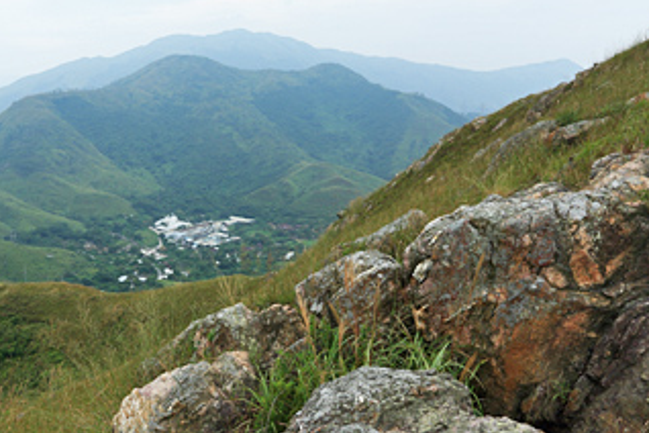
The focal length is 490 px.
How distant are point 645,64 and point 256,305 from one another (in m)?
19.3

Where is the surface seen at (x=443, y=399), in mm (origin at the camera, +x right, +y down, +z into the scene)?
(963, 1599, 4449)

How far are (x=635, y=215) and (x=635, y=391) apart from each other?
1864 mm

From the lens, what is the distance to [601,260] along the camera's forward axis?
18.0ft

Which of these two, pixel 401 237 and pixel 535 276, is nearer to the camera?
pixel 535 276

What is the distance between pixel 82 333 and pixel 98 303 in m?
47.5

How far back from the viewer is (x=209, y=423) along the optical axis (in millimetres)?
5132

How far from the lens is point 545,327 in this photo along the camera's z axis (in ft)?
17.3

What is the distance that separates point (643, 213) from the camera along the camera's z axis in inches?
221

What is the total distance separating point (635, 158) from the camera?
7.73 meters

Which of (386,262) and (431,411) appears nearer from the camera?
(431,411)

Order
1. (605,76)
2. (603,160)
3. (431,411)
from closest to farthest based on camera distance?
1. (431,411)
2. (603,160)
3. (605,76)

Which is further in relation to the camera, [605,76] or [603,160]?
[605,76]

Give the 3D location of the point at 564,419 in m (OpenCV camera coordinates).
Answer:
(2.03, 1.84, 4.83)

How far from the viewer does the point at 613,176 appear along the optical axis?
6903 millimetres

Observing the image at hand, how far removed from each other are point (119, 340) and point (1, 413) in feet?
8.75

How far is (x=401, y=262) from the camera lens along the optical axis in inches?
279

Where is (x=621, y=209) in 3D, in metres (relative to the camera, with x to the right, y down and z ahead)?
(2.78, -0.01, 5.69)

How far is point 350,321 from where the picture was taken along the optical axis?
5875 millimetres

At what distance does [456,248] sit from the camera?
19.9 ft

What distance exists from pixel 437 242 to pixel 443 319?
99 centimetres

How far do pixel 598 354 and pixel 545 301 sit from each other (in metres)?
0.64

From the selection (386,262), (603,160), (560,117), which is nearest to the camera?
(386,262)
